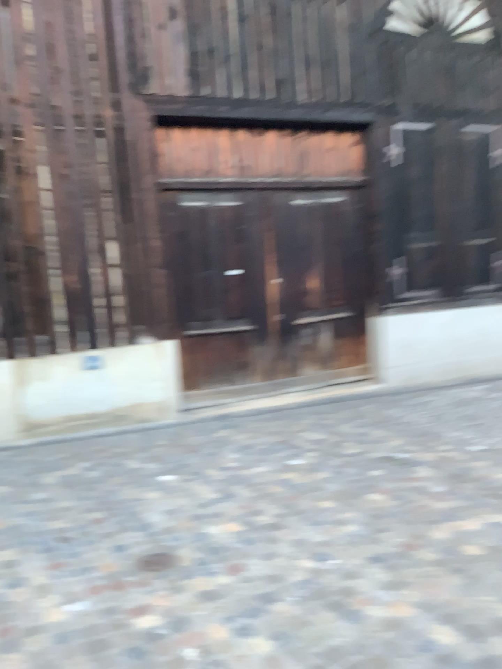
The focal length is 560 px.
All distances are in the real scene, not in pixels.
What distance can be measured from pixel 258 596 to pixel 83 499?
1.56m

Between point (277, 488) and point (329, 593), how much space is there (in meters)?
1.18

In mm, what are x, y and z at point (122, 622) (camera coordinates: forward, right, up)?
(2303, -519, -1206)

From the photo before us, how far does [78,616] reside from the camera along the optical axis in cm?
235

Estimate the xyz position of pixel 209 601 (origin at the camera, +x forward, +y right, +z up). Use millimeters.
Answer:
(2422, -175, -1178)

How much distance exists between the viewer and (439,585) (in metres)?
2.44

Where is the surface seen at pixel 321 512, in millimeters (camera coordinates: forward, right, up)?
(3211, 409, -1056)

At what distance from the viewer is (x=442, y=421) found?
4.94 m

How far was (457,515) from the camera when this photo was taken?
309 centimetres

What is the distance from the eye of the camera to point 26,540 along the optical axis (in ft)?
9.92

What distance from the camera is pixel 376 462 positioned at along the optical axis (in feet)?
13.0

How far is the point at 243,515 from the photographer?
10.6ft

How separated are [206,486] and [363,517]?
42.5 inches

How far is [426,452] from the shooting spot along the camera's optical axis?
163 inches

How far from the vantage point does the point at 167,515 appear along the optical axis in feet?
10.8
